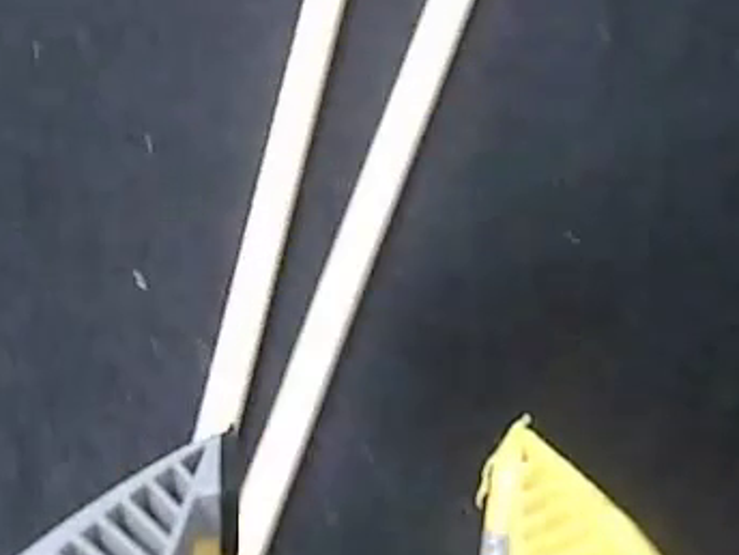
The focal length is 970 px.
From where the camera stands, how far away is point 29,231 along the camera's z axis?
0.525ft

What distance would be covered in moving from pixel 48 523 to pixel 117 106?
0.07 metres

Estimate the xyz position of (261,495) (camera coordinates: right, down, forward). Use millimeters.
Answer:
(-18, 35, 156)

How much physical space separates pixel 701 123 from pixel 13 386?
0.12 meters

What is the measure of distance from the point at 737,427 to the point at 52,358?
4.25 inches

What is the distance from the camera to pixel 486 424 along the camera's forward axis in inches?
6.00

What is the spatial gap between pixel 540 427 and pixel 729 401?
0.03 metres

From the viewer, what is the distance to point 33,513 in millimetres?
161

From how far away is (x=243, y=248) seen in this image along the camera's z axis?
0.15m

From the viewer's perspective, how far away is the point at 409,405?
0.15 metres

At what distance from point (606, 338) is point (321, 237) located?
0.151 ft

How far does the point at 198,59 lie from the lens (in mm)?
157

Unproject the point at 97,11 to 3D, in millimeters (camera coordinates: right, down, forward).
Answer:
(-44, -43, 158)

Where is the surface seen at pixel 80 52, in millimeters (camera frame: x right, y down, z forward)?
(-48, -37, 159)

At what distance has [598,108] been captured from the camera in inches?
5.91

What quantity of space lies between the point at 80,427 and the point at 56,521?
1.7 centimetres

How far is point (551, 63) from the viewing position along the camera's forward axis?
0.15 meters

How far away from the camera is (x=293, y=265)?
155 mm
